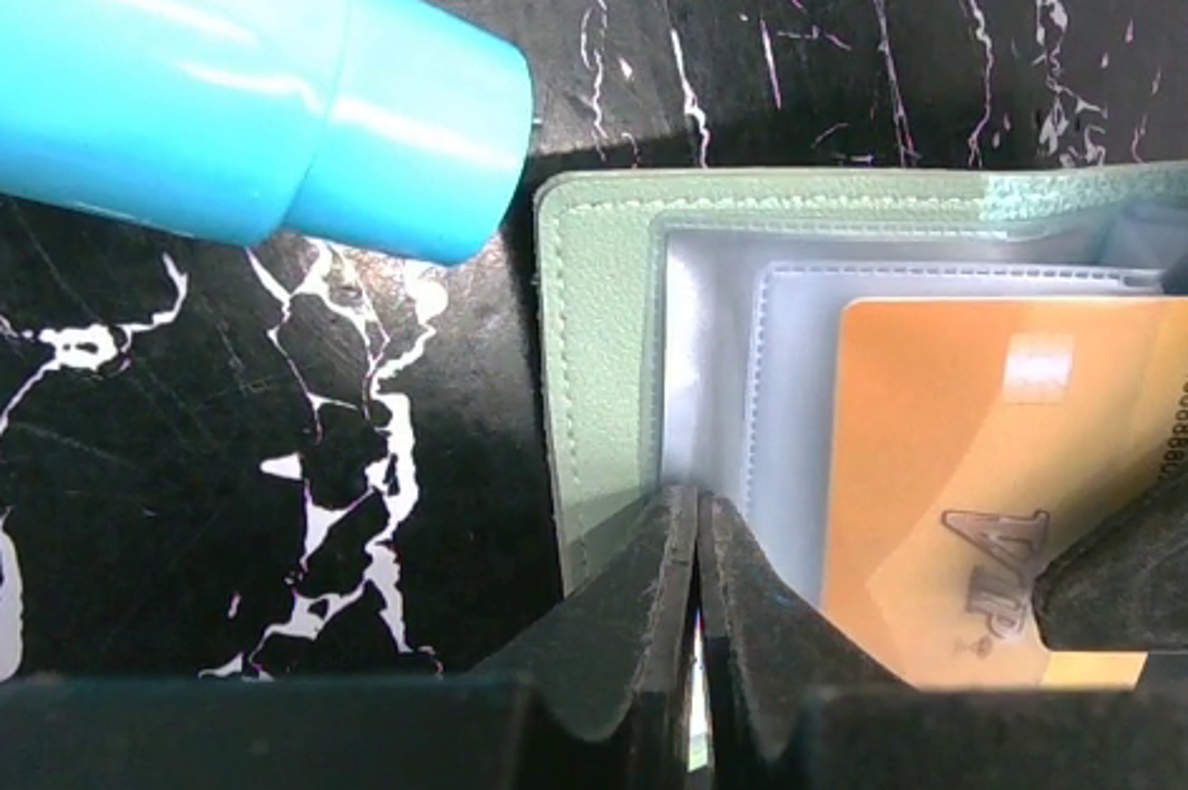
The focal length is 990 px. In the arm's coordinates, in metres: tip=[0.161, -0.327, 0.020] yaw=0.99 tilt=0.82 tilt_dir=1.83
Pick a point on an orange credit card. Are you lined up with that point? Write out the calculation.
Orange credit card: at (1018, 449)
Spot straight below the gripper: (669, 503)
Gap right in the picture ~ 0.026 m
Gap up in the picture ~ 0.017 m
Picture right, in the arm's axes = (cos(yaw), sin(yaw)) = (cos(0.99), sin(0.99)) = (0.549, 0.836)
Picture up, in the arm's axes = (-sin(yaw), cos(yaw)) = (-0.836, 0.549)
Move = gap right * picture right + gap up * picture up = 0.026 * (0.549, 0.836) + 0.017 * (-0.836, 0.549) = (0.000, 0.031) m
New position = tip + move = (0.161, -0.327) + (0.000, 0.031) = (0.161, -0.296) m
Length of the move = sqrt(0.000**2 + 0.031**2) = 0.031 m
Lined up (within 0.02 m)? 0.031 >= 0.02, so no
